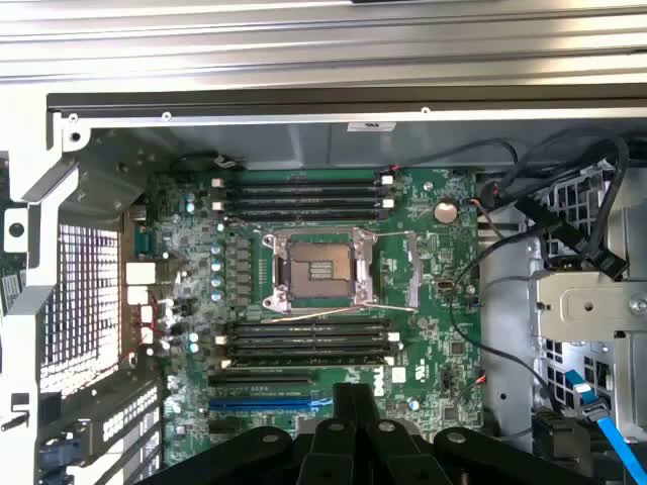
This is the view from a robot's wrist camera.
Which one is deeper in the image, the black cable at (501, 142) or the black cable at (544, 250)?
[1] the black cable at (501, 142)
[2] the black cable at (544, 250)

2

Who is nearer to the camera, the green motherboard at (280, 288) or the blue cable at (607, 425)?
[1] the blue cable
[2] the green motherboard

1

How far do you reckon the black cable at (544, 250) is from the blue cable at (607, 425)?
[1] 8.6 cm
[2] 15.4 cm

2

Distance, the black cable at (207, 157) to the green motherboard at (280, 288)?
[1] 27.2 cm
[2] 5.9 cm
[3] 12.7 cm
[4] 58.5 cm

3

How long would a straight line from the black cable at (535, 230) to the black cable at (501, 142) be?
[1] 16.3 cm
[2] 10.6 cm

2

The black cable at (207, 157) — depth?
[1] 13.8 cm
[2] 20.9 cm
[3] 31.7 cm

3

